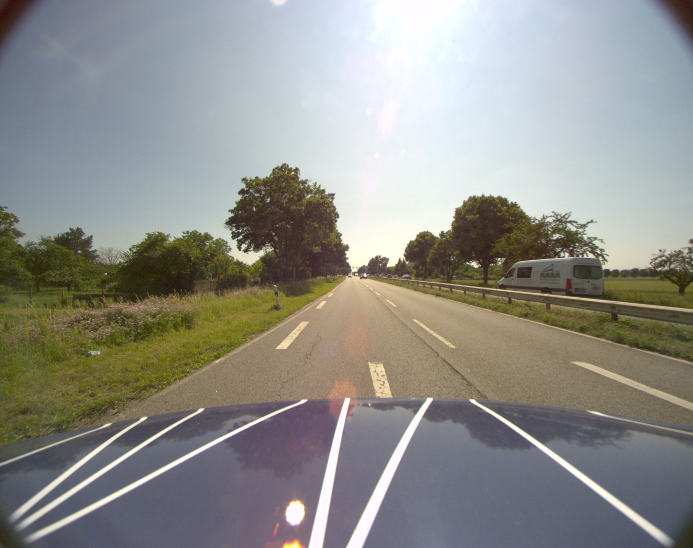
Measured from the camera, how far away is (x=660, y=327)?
498 centimetres

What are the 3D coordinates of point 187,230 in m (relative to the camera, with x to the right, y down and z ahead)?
(-32.83, -9.39, 49.81)

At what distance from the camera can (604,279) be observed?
1187cm

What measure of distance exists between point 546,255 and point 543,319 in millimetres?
19784

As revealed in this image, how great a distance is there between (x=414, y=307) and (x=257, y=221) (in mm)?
17501

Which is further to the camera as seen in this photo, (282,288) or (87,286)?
(87,286)

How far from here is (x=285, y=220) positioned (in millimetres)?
22823

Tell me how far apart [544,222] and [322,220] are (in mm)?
20849

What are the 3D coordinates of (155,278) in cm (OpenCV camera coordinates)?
(-1391, 16, 1762)

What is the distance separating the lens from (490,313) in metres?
9.53

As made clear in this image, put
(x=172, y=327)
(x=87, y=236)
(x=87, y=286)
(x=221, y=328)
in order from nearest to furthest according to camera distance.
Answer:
(x=172, y=327)
(x=221, y=328)
(x=87, y=286)
(x=87, y=236)

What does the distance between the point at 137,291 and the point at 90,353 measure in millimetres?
14706

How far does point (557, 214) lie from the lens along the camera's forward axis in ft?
76.2

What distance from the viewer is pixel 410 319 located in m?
8.67

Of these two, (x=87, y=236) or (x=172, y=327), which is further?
(x=87, y=236)

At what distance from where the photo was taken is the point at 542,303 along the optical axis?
8.15 meters

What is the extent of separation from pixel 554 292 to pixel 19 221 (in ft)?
202

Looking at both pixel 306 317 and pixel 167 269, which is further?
pixel 167 269

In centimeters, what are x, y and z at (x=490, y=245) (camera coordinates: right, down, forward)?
(2043, -450, 3481)

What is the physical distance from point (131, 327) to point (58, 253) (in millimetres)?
43480

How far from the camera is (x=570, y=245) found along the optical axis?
22.5 meters

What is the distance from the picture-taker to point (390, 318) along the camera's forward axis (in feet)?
29.0

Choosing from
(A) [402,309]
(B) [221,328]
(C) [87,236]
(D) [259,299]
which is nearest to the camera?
(B) [221,328]
